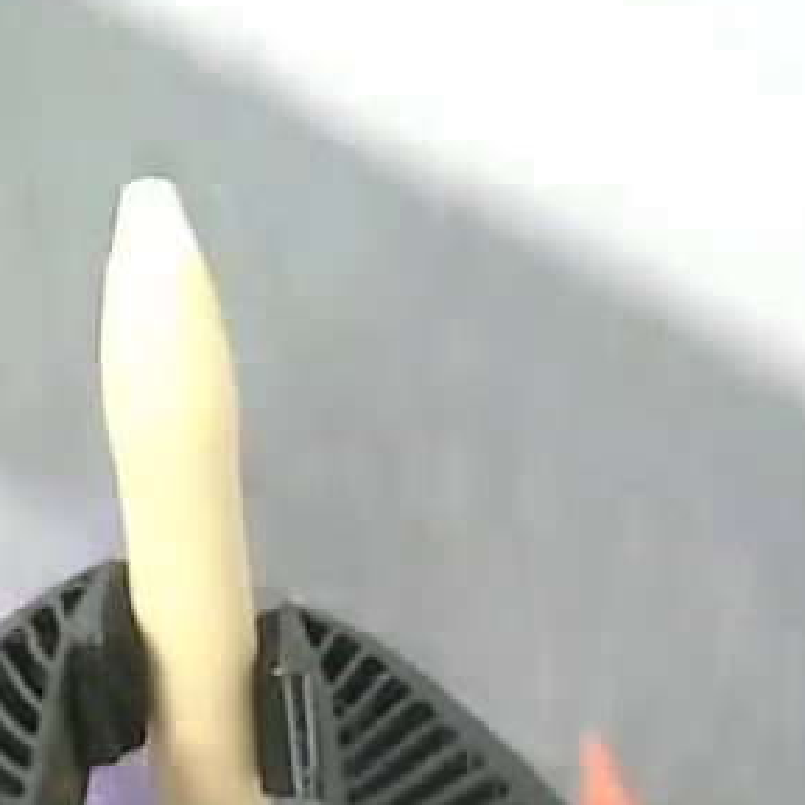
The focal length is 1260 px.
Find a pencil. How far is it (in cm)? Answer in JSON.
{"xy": [166, 440], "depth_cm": 10.8}
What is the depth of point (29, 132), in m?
0.516
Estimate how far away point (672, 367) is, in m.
0.482
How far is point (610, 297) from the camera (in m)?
0.500
